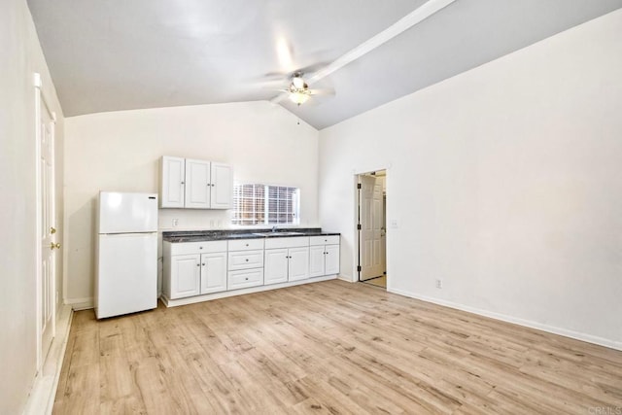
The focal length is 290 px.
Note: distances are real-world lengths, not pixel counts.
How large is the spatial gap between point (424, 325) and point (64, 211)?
4.72m

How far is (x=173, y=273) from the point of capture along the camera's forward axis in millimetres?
3850

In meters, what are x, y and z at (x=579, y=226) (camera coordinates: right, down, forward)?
(2.75, 0.20, 2.93)

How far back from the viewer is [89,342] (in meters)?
2.80

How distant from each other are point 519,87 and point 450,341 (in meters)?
2.97

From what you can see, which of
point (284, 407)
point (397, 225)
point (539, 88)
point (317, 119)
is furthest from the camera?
point (317, 119)

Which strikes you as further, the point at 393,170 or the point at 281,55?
the point at 393,170

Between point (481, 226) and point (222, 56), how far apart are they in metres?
3.74

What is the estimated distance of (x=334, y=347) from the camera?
8.92ft

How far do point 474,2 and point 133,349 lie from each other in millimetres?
4631

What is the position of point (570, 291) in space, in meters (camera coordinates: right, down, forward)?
(2.69, 0.87, 2.96)

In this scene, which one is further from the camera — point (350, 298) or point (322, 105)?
point (322, 105)

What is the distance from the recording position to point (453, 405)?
6.19 ft

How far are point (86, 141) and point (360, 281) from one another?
4855 mm

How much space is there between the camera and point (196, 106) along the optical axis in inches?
187

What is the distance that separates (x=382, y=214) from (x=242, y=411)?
188 inches

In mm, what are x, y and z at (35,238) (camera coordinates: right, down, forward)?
(-1977, 223, 2051)

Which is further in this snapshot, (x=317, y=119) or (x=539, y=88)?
(x=317, y=119)

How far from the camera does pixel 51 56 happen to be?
7.81ft

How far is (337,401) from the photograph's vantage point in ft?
6.31

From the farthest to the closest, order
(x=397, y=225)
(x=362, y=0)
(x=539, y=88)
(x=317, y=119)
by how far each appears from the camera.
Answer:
(x=317, y=119) → (x=397, y=225) → (x=539, y=88) → (x=362, y=0)

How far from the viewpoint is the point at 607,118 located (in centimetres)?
278

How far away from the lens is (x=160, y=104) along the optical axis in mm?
4207
